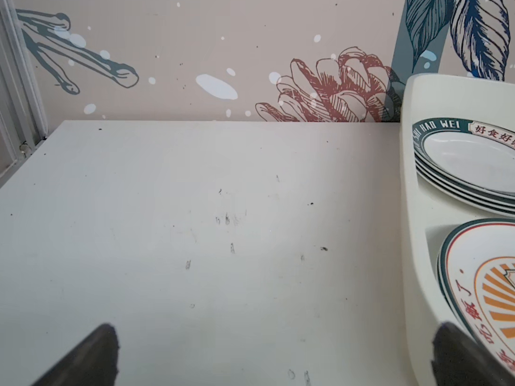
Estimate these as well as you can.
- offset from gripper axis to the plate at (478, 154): 0.27 meters right, then 0.09 meters down
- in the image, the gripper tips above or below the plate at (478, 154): below
